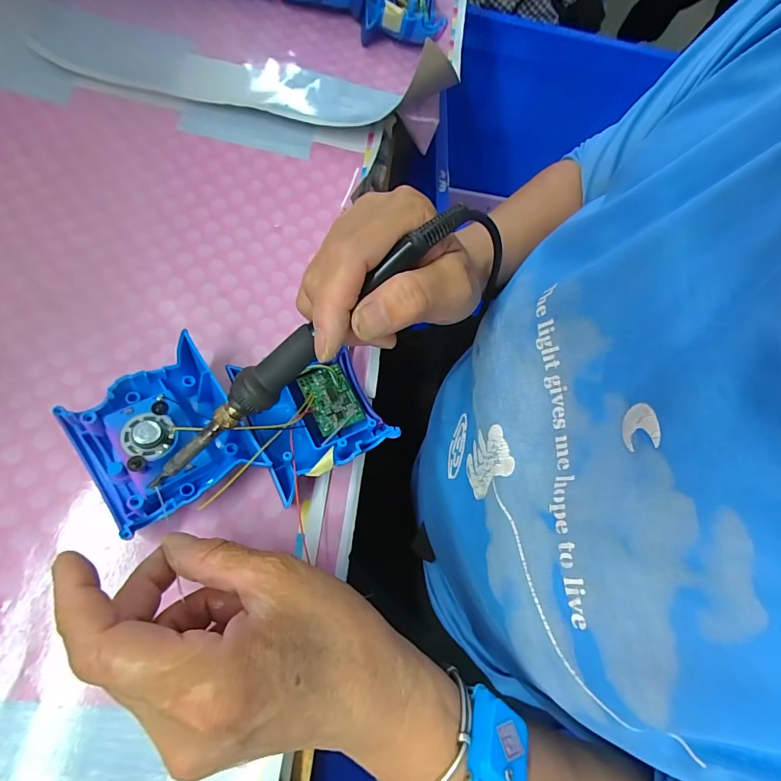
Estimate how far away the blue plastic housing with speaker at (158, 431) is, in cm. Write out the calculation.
Edges: (89, 474), (225, 394)
True size parallel to the image plane: about 9.2 cm
Size in pixels = sqrt((225 - 89)^2 + (474 - 394)^2) = 158 px
Focal length: about 410 px
Depth = focal length * true size / size in pixels = 410 * 9.2 / 158 = 23.9 cm
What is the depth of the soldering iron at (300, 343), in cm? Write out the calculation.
Edges: (152, 482), (495, 288)
True size parallel to the image plane: about 19.8 cm
Size in pixels = sqrt((495 - 152)^2 + (482 - 288)^2) = 394 px
Depth = focal length * true size / size in pixels = 410 * 19.8 / 394 = 20.6 cm
